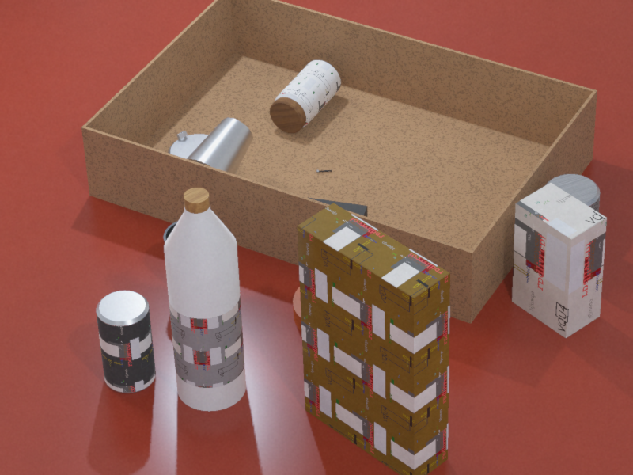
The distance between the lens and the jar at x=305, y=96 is 3.17 m.
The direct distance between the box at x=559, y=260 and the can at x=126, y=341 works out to 0.56 m.
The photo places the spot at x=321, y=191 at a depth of 3.08 m.
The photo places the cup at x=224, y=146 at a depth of 3.03 m.
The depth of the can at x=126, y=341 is 2.72 m.
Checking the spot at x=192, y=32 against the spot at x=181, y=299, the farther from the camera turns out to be the spot at x=192, y=32.
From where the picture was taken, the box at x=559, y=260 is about 2.77 m away.
